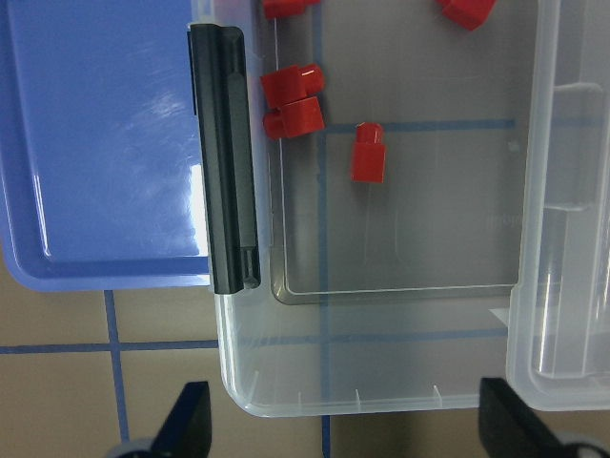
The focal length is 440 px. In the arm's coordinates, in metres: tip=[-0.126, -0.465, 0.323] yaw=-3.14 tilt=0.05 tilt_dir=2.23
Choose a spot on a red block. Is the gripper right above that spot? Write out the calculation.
Red block: pixel (367, 156)
Going straight down, the gripper lands at: (311, 237)
Gap right in the image: about 0.055 m
Gap up in the image: about 0.085 m
Image right, in the arm's axes = (cos(yaw), sin(yaw)) = (cos(-3.14), sin(-3.14)) = (-1.000, -0.002)
Image up, in the arm's axes = (-sin(yaw), cos(yaw)) = (0.002, -1.000)
Move = gap right * image right + gap up * image up = 0.055 * (-1.000, -0.002) + 0.085 * (0.002, -1.000) = (-0.055, -0.085) m
Goal = tip + move = (-0.126, -0.465) + (-0.055, -0.085) = (-0.181, -0.550) m
Length of the move = sqrt((-0.055)^2 + (-0.085)^2) = 0.101 m
Lined up (within 0.02 m)? 0.101 >= 0.02, so no
